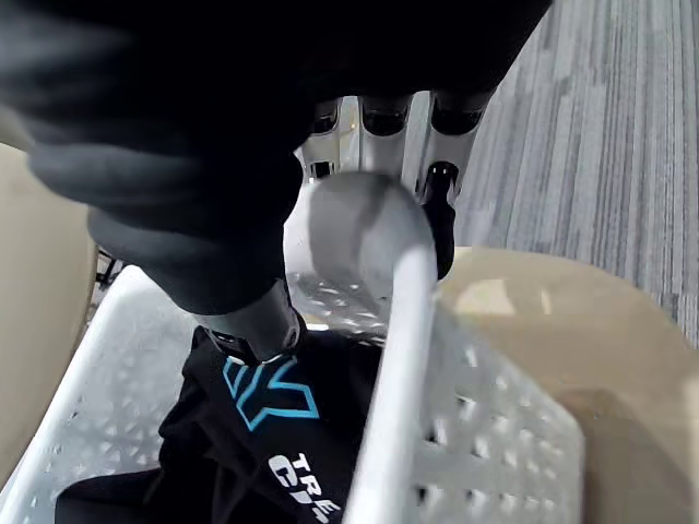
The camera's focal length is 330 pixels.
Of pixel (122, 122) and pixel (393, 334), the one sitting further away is pixel (393, 334).
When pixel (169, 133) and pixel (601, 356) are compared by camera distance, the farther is pixel (601, 356).
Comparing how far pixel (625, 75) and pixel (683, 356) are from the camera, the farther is pixel (625, 75).
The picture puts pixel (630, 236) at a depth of 18.8 in.
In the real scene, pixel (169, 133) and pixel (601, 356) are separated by 7.9 in, point to point.
